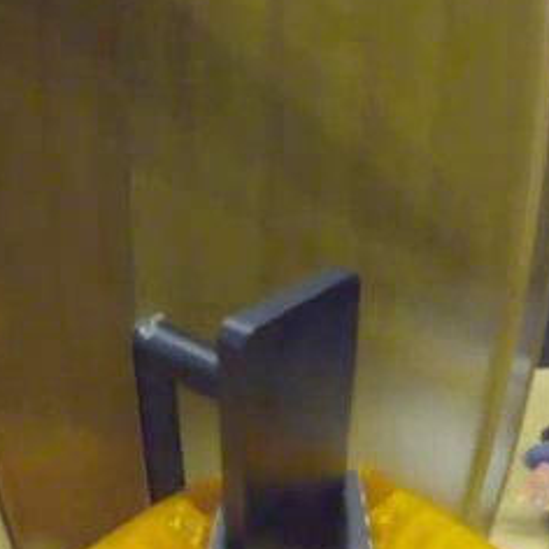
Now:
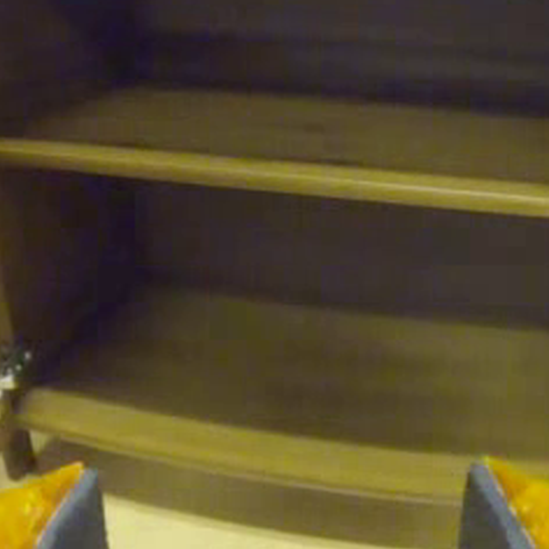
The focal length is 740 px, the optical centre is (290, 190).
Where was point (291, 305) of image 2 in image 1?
hidden
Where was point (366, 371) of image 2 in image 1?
hidden
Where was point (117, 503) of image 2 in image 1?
out of view
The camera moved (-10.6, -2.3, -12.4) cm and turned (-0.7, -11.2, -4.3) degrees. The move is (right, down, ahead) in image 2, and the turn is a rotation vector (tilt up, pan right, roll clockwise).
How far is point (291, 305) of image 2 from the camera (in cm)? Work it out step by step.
Match in image 1: hidden, so can't triangulate
Depth by eye ~ 90.6 cm
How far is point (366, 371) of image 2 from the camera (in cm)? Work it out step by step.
Match in image 1: hidden, so can't triangulate
Depth by eye ~ 75.3 cm
